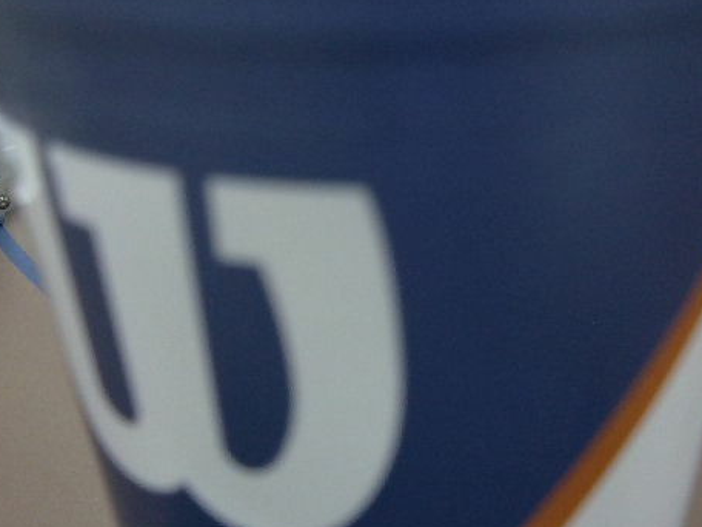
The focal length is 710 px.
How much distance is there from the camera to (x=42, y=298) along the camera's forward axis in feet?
1.326

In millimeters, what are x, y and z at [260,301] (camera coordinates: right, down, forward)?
(-19, 8, 152)

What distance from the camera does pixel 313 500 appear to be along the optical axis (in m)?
0.153

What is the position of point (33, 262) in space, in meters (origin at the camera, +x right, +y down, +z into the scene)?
(-0.193, -0.001, 0.439)

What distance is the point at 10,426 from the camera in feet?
1.034

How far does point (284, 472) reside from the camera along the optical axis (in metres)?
0.154

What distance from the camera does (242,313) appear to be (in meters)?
0.153

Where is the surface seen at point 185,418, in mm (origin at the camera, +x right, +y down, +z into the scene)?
(-37, 35, 163)

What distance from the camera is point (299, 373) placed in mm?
150

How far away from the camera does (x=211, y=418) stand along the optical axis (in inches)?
6.23

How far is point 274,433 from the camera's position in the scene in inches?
6.00

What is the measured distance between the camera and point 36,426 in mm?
314
